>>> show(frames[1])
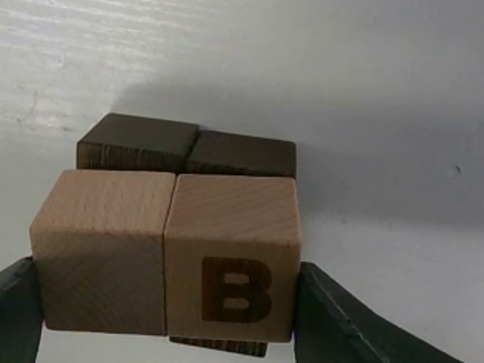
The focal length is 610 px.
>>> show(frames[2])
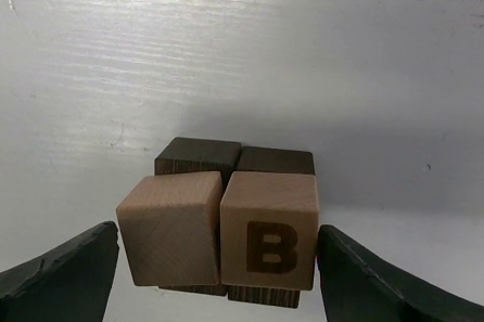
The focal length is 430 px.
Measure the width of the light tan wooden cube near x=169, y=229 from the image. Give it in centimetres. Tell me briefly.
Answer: roughly 3.2 cm
